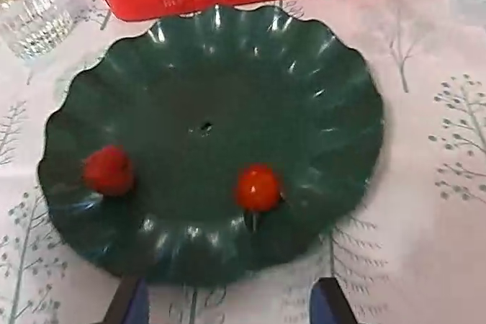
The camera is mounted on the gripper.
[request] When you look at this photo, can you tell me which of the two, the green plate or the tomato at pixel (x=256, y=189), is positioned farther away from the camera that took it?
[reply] I think the green plate.
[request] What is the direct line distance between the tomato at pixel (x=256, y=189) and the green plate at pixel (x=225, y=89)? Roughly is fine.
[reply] Straight line: 0.11 m.
